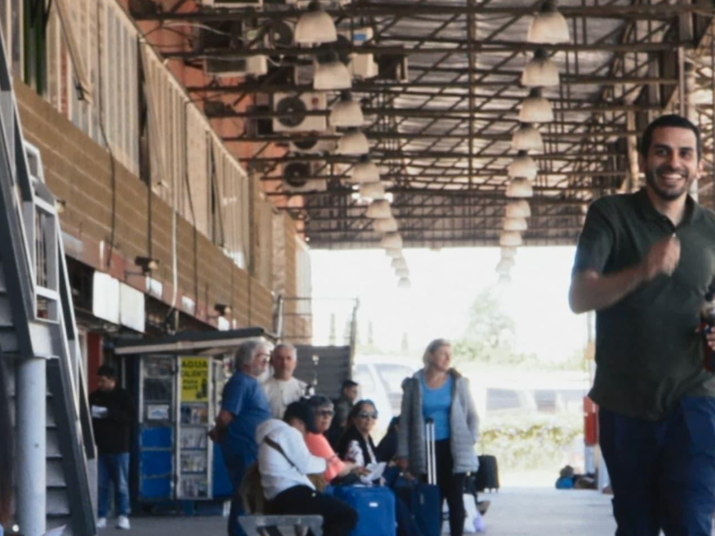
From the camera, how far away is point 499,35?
129 feet

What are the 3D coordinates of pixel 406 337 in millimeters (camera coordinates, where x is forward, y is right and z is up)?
(75352, 1701, -2402)

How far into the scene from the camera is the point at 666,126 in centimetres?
691

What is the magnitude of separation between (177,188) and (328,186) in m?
20.8

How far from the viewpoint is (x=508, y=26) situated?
37.6 meters

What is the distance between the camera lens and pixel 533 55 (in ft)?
121

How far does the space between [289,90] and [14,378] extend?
27.7 meters

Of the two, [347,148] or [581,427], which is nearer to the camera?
[347,148]

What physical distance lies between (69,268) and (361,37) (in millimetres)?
12278

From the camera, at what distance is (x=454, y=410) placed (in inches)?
695

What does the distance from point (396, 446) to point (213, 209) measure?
19.1 metres

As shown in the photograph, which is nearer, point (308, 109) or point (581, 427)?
point (308, 109)

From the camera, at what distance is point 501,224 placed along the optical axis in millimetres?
68102

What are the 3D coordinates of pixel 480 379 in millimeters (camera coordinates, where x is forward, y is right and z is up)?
(68765, 3870, -3537)

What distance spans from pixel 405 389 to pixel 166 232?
1449 centimetres

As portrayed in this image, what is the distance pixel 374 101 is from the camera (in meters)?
45.2

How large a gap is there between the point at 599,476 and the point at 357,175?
893cm

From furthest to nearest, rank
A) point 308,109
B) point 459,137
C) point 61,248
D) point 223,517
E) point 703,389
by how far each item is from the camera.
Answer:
point 459,137, point 308,109, point 223,517, point 61,248, point 703,389

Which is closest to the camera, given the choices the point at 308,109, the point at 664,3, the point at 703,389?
the point at 703,389

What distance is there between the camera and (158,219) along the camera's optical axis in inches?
1216

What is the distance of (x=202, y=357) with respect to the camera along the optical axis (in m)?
29.2

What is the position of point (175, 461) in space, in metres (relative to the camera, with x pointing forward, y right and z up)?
(28.35, -2.39, -2.55)

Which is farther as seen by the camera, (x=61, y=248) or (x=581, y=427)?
(x=581, y=427)
